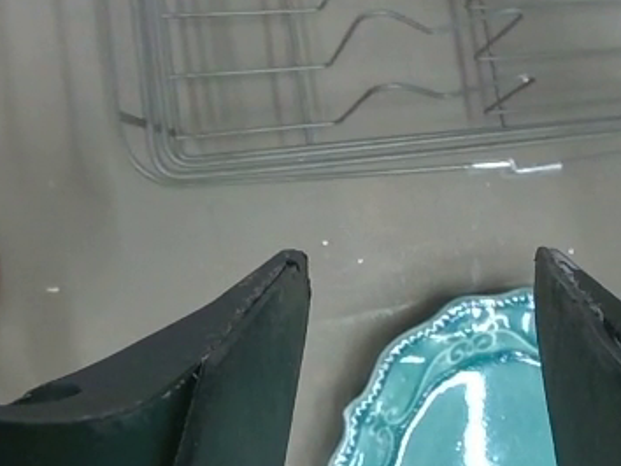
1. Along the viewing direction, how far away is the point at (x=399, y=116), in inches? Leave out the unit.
14.8
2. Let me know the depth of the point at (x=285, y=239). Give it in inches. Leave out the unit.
14.2
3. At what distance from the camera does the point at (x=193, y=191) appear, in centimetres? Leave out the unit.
35.5
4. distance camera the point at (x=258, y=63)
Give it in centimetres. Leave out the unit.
36.3
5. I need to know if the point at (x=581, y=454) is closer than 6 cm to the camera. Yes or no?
No.
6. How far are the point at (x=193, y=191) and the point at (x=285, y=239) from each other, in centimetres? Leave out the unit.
5.1
